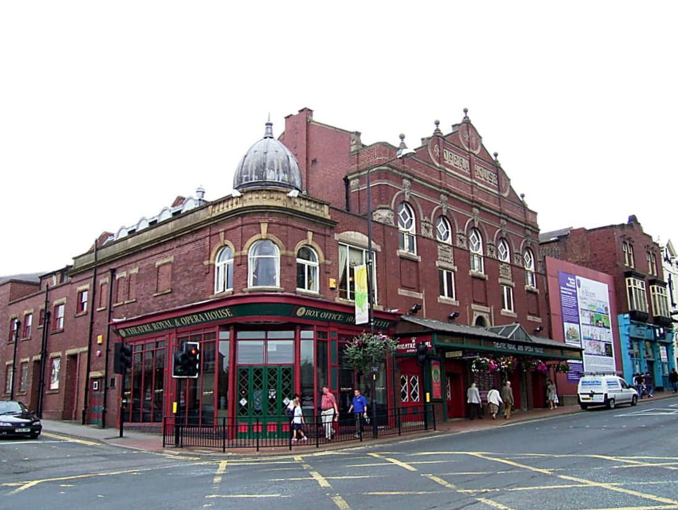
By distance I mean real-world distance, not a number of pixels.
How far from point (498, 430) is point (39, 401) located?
24.8m

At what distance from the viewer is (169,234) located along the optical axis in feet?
90.7

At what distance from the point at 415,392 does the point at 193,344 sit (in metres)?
11.8

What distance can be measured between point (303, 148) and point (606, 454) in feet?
77.8

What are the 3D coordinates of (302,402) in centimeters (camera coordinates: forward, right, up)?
(2321, -132, -537)

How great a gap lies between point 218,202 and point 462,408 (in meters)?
15.0

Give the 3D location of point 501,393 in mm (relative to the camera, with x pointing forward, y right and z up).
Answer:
(30889, 7866, -6687)

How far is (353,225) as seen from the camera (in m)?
27.3

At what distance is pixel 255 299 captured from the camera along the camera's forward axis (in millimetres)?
22521

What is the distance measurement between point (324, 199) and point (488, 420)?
43.2ft

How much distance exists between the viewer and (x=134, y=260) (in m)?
30.1

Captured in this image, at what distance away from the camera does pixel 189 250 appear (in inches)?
1049

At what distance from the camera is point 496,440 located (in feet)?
62.0

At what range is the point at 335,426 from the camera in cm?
2213

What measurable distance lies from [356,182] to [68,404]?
18.6 metres

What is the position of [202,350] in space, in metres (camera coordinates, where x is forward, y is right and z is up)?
(24.58, -5.28, -3.67)

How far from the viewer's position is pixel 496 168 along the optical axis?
38315 millimetres

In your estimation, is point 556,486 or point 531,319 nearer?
point 556,486

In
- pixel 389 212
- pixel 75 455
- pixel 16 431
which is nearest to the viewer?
pixel 75 455

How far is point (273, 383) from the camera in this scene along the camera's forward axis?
23.0 meters

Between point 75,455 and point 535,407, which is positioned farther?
point 535,407

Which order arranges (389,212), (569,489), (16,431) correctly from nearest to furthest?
(569,489) → (16,431) → (389,212)

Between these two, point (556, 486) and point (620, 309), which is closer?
point (556, 486)
